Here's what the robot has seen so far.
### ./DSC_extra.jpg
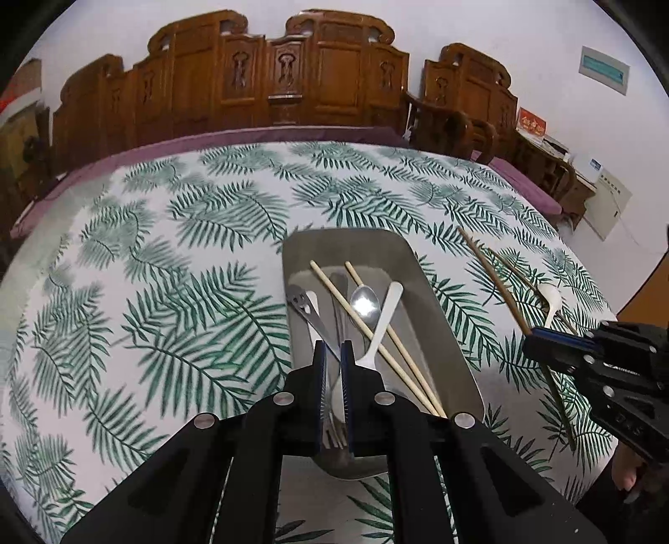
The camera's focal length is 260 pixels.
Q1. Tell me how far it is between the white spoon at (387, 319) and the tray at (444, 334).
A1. 57 mm

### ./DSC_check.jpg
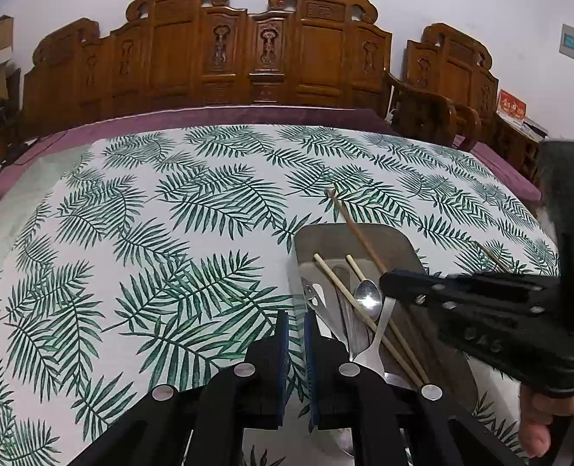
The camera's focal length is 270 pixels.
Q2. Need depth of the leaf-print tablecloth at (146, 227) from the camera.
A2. 316 mm

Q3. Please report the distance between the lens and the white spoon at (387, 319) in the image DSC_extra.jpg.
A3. 231 mm

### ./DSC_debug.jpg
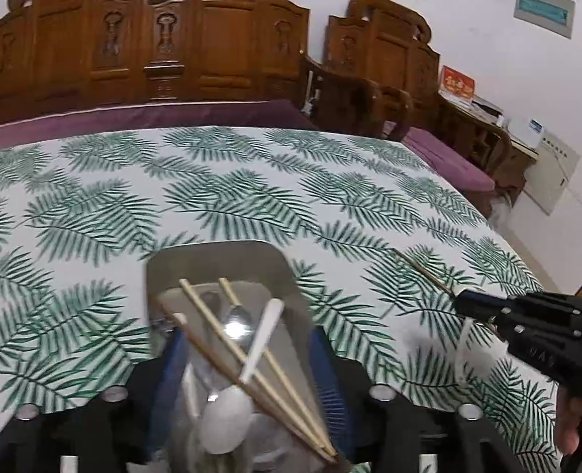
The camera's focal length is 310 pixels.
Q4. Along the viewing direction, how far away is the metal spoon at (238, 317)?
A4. 256 mm

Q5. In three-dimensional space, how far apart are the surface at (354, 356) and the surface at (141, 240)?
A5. 261 mm

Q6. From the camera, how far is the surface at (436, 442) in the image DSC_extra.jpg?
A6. 64 mm

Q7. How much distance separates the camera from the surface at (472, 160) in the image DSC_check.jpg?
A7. 644 mm

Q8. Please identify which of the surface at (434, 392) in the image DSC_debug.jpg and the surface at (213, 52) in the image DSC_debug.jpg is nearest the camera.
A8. the surface at (434, 392) in the image DSC_debug.jpg

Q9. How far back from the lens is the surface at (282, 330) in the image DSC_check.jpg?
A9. 105 mm

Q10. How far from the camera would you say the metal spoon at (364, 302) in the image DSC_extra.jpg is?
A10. 239 mm

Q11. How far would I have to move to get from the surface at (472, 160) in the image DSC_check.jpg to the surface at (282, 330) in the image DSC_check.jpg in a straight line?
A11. 828 mm

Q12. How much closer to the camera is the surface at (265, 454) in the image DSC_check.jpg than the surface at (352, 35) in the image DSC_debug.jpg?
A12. 1075 mm

